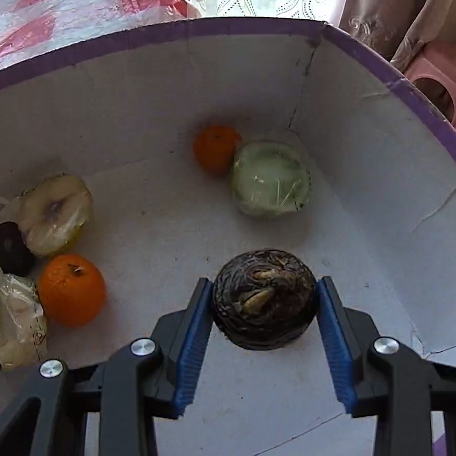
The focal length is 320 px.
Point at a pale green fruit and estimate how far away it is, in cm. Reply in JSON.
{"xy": [271, 179], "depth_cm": 22.0}
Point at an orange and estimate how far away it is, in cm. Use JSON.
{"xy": [72, 290], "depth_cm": 15.2}
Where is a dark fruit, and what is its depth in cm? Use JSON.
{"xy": [265, 298], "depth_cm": 10.4}
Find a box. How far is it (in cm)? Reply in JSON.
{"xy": [433, 107], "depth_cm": 16.8}
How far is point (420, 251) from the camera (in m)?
0.200
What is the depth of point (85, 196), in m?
0.194
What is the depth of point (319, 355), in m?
0.191
